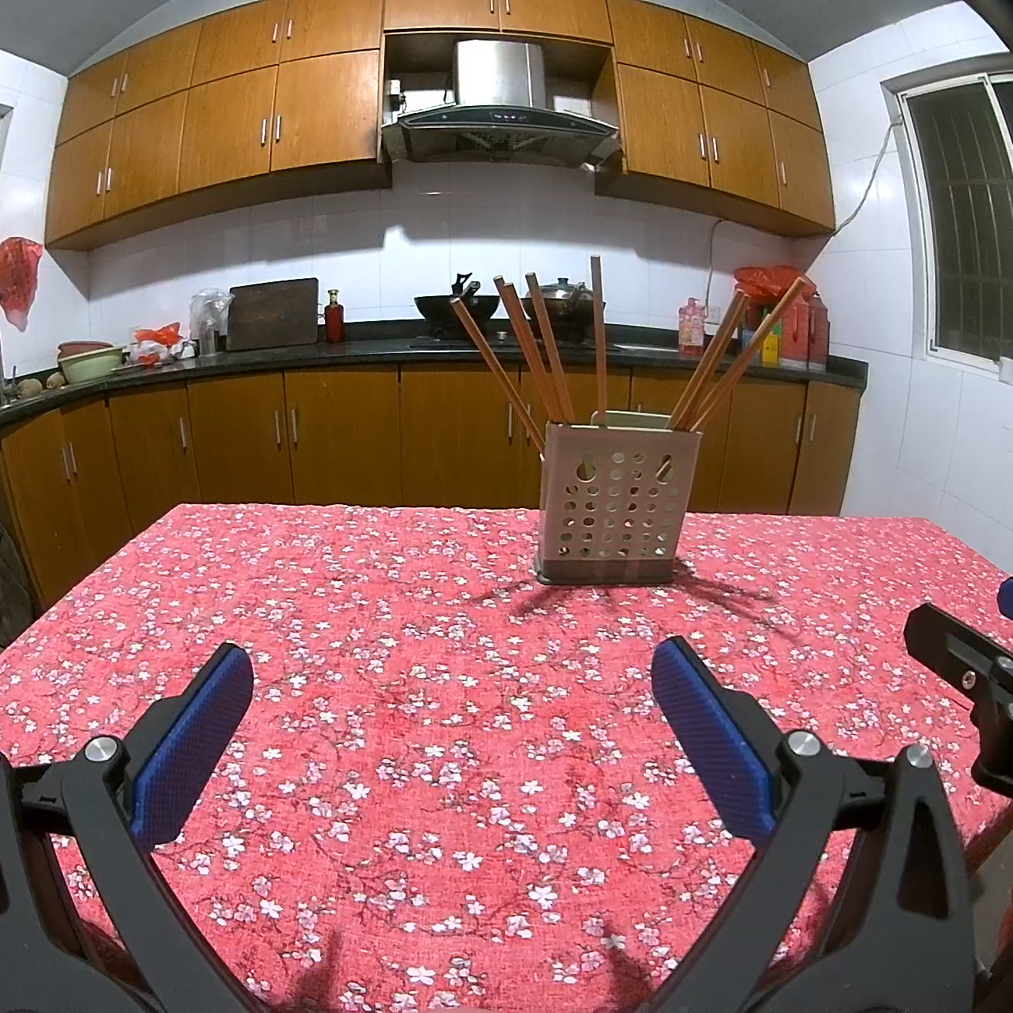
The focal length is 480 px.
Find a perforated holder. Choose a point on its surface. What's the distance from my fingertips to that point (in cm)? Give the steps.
Where the fingertips would meet: pixel (452, 631), depth ≈ 13.1 cm
Perforated holder: pixel (616, 483), depth ≈ 37.9 cm
Ahead = object depth - fingertip depth = 37.9 - 13.1 = 24.8 cm
Right of the fingertips ≈ 13.4 cm
Down from the fingertips ≈ -5.3 cm
Straight-line distance = √(ahead² + right² + down²) = √(24.8² + 13.4² + (-5.3)²) = 28.7 cm
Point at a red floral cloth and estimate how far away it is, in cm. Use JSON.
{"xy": [452, 803], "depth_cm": 20.9}
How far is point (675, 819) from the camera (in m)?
0.19
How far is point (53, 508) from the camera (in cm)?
116.2
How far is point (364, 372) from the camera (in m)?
1.45
